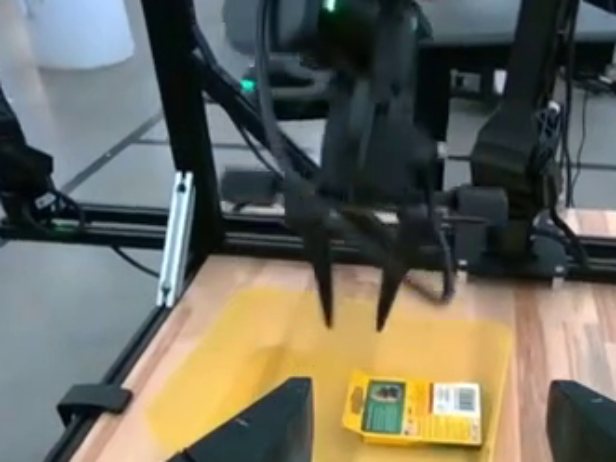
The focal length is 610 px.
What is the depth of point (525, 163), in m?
0.59
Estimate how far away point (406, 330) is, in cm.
62.0
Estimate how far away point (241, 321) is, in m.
0.63
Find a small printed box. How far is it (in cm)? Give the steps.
Position in the image: (404, 410)
Opposite edges: (349, 406), (481, 418)
Span in the image = √((481 - 349)² + (418 - 406)²) = 133 px
Actual span ≈ 11.2 cm
Distance = focal length × actual span / span in the image = 610 × 11.2 / 133 = 51.4 cm
